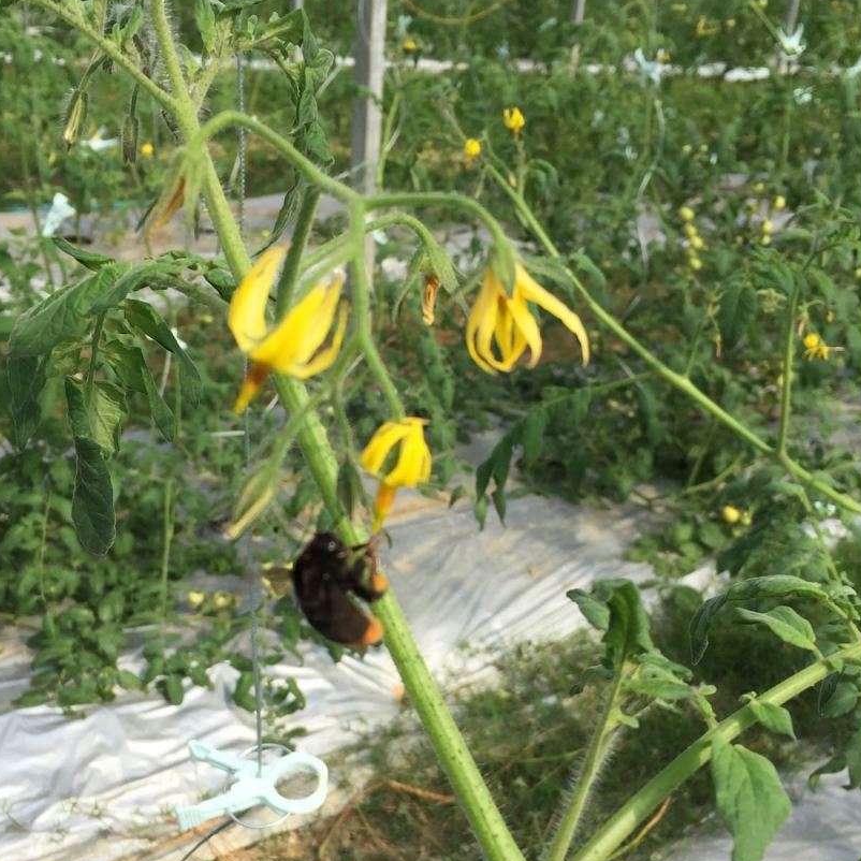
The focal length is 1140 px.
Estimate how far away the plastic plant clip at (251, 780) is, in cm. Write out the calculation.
Opposite edges: (175, 808), (313, 814)
True span: about 4.3 cm
Apparent span = sqrt((313 - 175)^2 + (814 - 808)^2) = 138 px
Distance = focal length * true span / apparent span = 1140 * 4.3 / 138 = 35.5 cm
